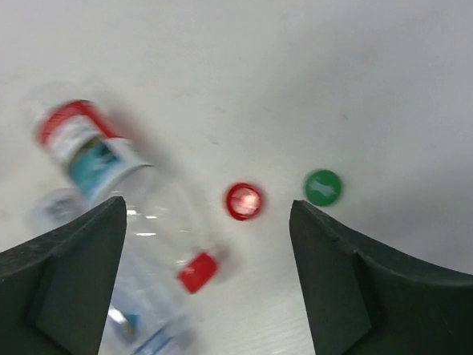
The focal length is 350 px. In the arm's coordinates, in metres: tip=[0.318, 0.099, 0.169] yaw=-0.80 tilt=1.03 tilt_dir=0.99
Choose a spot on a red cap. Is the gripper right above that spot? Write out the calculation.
Red cap: at (196, 274)
Going straight down, the gripper lands at: (271, 205)
Error right in the image: about -0.051 m
Error up in the image: about -0.052 m
Image right, in the arm's axes = (cos(yaw), sin(yaw)) = (cos(-0.80), sin(-0.80)) = (0.697, -0.717)
Image up, in the arm's axes = (-sin(yaw), cos(yaw)) = (0.717, 0.697)
Move = error right * image right + error up * image up = -0.051 * (0.697, -0.717) + (-0.052) * (0.717, 0.697) = (-0.073, 0.000) m
New position = tip + move = (0.318, 0.099) + (-0.073, 0.000) = (0.245, 0.099) m
Distance to move = sqrt((-0.073)^2 + 0.000^2) = 0.073 m
Lined up (within 0.02 m)? 0.073 >= 0.02, so no
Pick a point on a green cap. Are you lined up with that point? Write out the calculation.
Green cap: at (323, 182)
Going straight down, the gripper lands at: (271, 205)
Error right in the image: about 0.043 m
Error up in the image: about 0.018 m
Image right, in the arm's axes = (cos(yaw), sin(yaw)) = (cos(-0.80), sin(-0.80)) = (0.697, -0.717)
Image up, in the arm's axes = (-sin(yaw), cos(yaw)) = (0.717, 0.697)
Move = error right * image right + error up * image up = 0.043 * (0.697, -0.717) + 0.018 * (0.717, 0.697) = (0.043, -0.018) m
New position = tip + move = (0.318, 0.099) + (0.043, -0.018) = (0.361, 0.081) m
Distance to move = sqrt(0.043^2 + (-0.018)^2) = 0.047 m
Lined up (within 0.02 m)? 0.047 >= 0.02, so no
